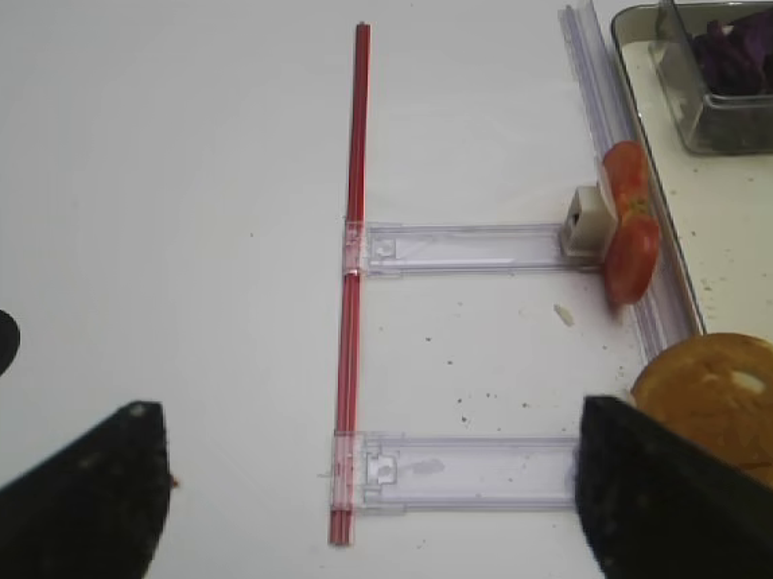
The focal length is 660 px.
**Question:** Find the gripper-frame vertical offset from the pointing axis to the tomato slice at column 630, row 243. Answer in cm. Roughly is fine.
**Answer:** 3 down

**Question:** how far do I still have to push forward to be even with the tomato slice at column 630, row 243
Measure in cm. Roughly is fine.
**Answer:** 23

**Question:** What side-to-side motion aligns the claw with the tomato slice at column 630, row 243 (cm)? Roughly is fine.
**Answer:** 14 to the right

